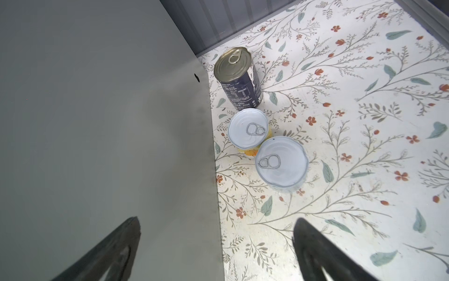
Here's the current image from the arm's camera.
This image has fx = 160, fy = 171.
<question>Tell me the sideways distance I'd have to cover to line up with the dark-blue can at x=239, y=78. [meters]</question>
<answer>Right by 0.044 m</answer>
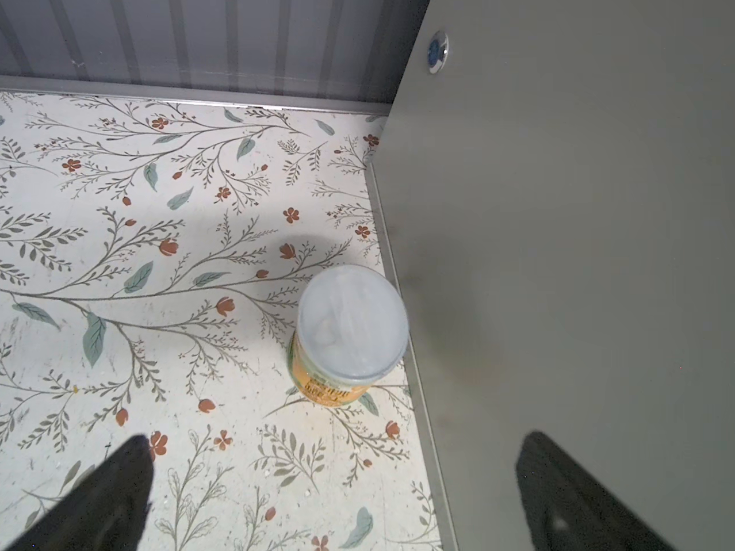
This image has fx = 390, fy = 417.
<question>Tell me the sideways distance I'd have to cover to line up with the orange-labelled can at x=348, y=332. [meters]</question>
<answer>Right by 0.011 m</answer>
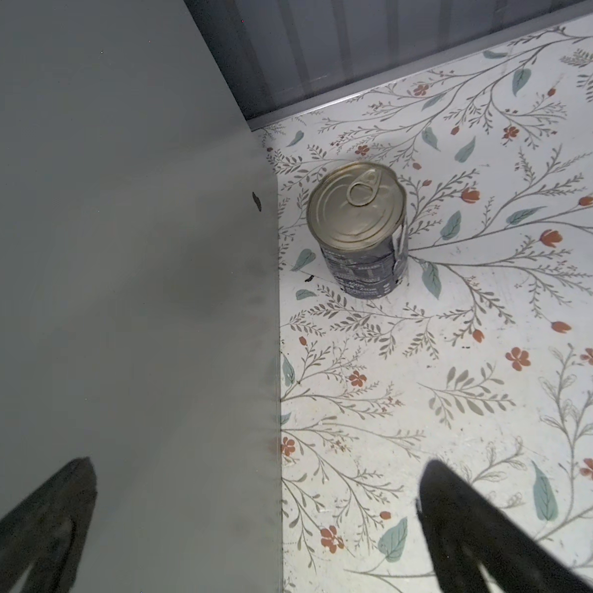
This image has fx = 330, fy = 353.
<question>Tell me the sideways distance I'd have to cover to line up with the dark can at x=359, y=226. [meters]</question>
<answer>Right by 0.080 m</answer>
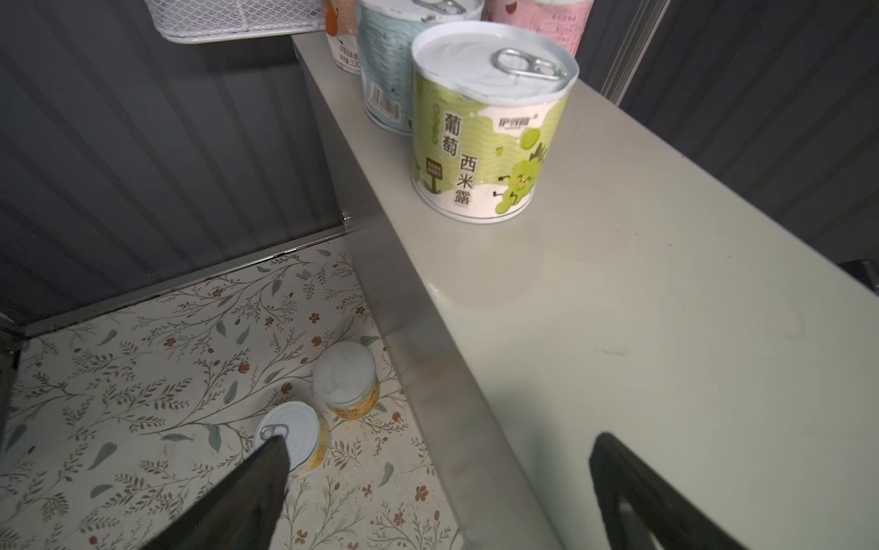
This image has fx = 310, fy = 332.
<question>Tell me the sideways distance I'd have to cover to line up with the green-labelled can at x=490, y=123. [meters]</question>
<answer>Right by 0.023 m</answer>
